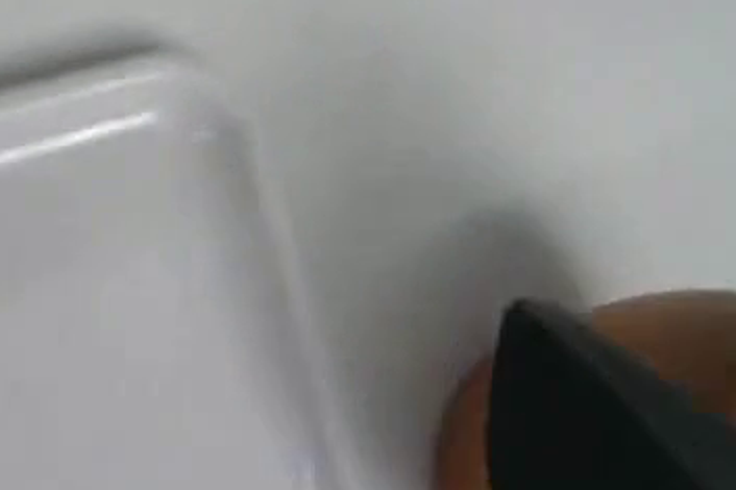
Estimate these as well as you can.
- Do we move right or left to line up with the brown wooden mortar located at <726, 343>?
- Right.
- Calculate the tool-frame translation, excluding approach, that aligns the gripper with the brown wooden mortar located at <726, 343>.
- Move the gripper 12 cm right and 5 cm down.
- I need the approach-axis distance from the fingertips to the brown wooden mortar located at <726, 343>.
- 10 cm from the fingertips.
